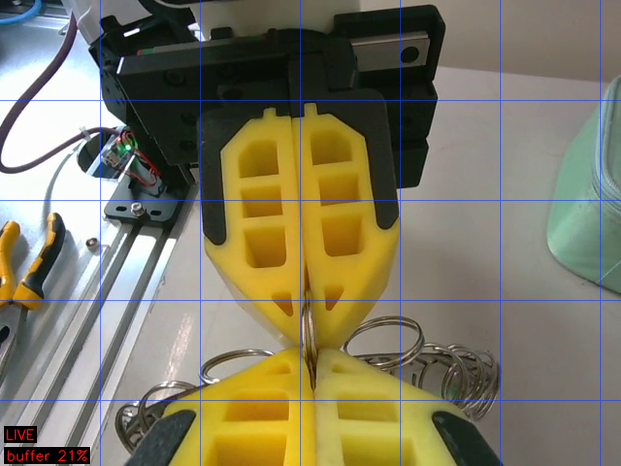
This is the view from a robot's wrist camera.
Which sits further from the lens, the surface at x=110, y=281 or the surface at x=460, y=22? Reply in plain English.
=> Farther: the surface at x=460, y=22
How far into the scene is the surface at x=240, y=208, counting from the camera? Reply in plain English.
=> I'd say 9.8 centimetres.
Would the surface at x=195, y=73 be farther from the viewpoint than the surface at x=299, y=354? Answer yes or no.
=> yes
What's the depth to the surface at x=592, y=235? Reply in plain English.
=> 31.7 centimetres, roughly.
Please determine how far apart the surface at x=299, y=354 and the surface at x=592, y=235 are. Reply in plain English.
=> 33.4 centimetres or so.
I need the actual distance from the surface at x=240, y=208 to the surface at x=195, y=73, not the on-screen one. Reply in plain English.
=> My estimate is 4.7 centimetres.
